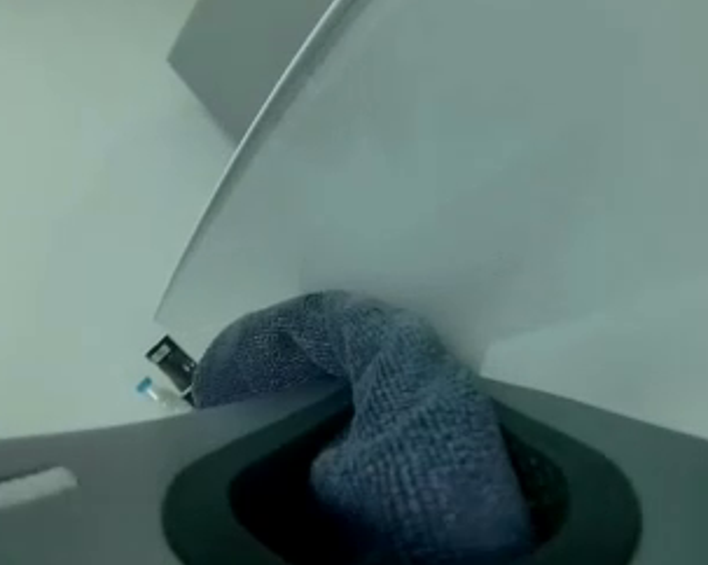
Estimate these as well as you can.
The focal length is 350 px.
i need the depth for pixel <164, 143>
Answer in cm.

81.3 centimetres.

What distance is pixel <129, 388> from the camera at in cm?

67.1 centimetres.

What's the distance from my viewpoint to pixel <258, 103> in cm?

69.5 centimetres.

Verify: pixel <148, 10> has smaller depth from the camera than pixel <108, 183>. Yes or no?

No.

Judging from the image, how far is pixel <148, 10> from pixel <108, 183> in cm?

61.5 centimetres.

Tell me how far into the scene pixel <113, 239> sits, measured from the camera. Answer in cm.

71.4 centimetres.

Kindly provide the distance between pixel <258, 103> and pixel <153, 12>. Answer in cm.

62.8 centimetres.

